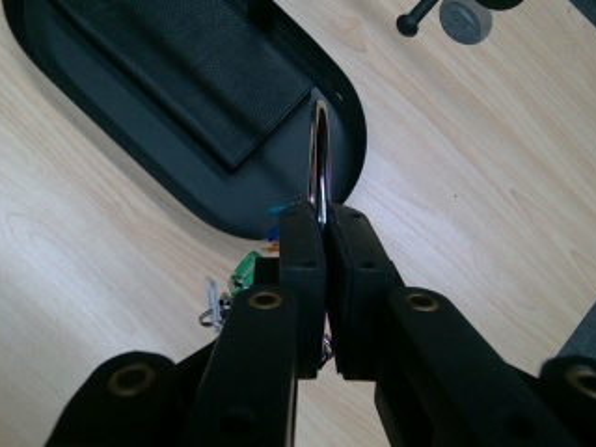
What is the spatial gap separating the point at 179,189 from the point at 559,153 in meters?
0.328

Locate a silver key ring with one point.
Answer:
(317, 151)

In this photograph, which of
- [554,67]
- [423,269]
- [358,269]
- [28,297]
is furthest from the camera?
[554,67]

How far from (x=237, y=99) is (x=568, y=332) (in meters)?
0.339

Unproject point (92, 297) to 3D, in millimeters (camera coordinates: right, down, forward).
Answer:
(-152, 54, 294)

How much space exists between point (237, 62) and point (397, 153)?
0.485 feet

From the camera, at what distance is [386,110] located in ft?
1.115

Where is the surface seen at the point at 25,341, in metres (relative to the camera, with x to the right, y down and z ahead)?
(-0.197, 0.086, 0.285)

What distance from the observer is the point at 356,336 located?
8.2cm

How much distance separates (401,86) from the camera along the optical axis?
13.52 inches

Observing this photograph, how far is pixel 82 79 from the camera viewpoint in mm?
301

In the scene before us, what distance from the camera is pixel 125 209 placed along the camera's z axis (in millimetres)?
302

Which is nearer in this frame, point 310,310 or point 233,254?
point 310,310

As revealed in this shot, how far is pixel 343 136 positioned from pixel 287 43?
0.279 feet

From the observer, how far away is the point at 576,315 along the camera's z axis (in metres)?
0.356

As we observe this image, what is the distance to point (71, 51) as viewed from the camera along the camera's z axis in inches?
11.84

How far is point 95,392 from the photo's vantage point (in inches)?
2.14

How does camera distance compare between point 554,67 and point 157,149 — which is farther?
point 554,67
